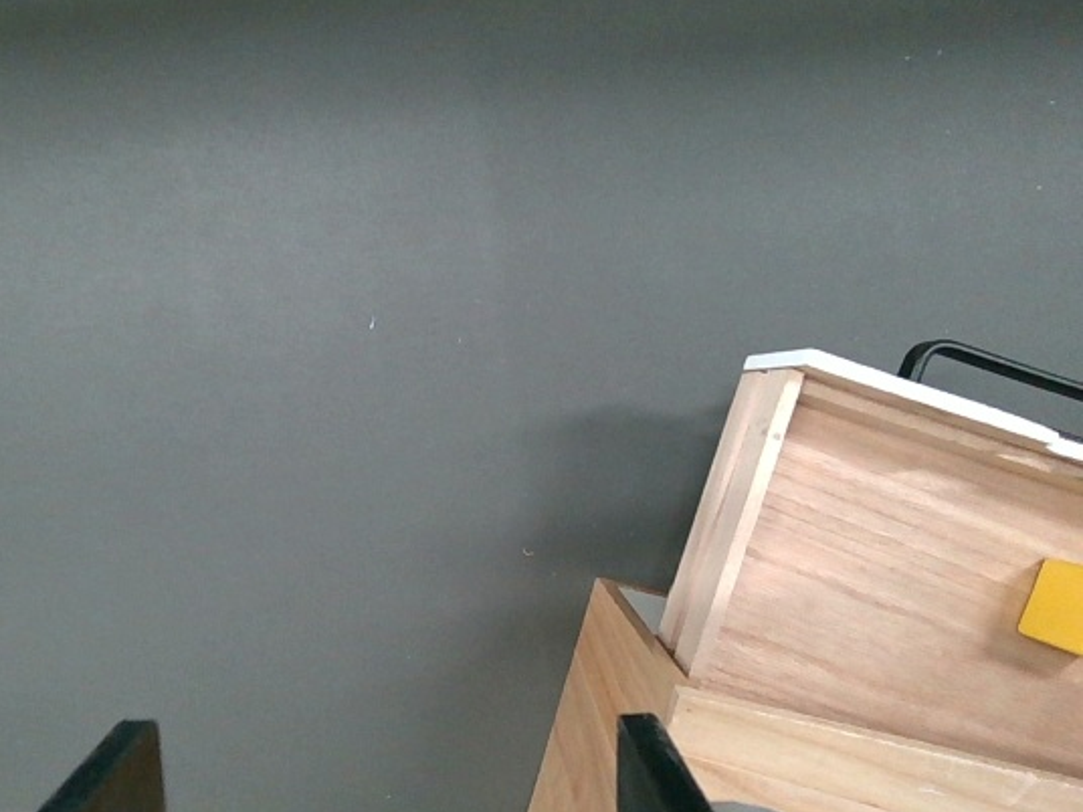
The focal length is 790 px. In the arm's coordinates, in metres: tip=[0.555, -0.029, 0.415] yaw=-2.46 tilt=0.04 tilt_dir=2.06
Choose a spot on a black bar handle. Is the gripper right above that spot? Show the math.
Black bar handle: pixel (958, 352)
Going straight down, the gripper lands at: (433, 485)
Error right in the image ≈ 0.292 m
Error up in the image ≈ 0.088 m
Image right, in the arm's axes = (cos(yaw), sin(yaw)) = (cos(-2.46), sin(-2.46)) = (-0.777, -0.630)
Image up, in the arm's axes = (-sin(yaw), cos(yaw)) = (0.630, -0.777)
Move = error right × image right + error up × image up = 0.292 × (-0.777, -0.630) + 0.088 × (0.630, -0.777) = (-0.171, -0.252) m
Target = tip + move = (0.555, -0.029) + (-0.171, -0.252) = (0.384, -0.281) m
Length of the move = √((-0.171)² + (-0.252)²) = 0.305 m
Lined up (within 0.02 m)? 0.305 ≥ 0.02, so no
